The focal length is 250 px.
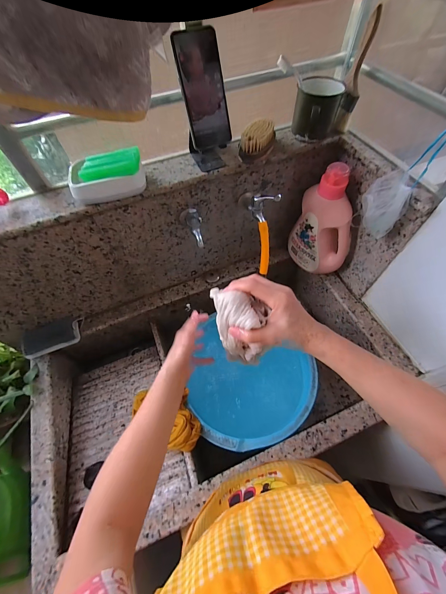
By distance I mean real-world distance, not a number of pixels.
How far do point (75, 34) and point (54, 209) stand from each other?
0.264 meters

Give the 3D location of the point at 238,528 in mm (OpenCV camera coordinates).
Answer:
(13, 197, 213)

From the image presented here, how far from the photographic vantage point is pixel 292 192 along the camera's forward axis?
67.1 cm

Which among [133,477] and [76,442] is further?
[76,442]

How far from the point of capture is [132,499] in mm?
297

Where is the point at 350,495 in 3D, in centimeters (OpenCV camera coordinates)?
(11.0, 17.0, 21.5)

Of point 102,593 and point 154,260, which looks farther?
point 154,260

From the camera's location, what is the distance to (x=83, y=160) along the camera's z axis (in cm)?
47.1

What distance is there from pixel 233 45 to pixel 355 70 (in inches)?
15.16

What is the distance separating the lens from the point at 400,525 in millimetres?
209

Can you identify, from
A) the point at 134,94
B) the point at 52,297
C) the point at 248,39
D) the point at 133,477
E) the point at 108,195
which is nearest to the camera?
the point at 133,477

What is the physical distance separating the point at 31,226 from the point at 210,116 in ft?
1.261

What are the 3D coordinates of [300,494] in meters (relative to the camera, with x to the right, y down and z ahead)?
(0.073, 0.187, 0.237)

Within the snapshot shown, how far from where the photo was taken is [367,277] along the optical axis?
665 millimetres

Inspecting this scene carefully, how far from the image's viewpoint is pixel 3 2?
275mm

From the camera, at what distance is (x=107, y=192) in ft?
1.499

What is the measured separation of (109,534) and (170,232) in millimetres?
532

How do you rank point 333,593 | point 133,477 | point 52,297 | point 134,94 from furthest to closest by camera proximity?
point 52,297 → point 134,94 → point 133,477 → point 333,593

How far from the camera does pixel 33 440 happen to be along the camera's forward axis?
1.854 feet

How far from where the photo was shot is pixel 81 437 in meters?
0.634

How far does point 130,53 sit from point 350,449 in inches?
51.23

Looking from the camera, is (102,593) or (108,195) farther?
(108,195)

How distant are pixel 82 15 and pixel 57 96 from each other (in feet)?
0.321
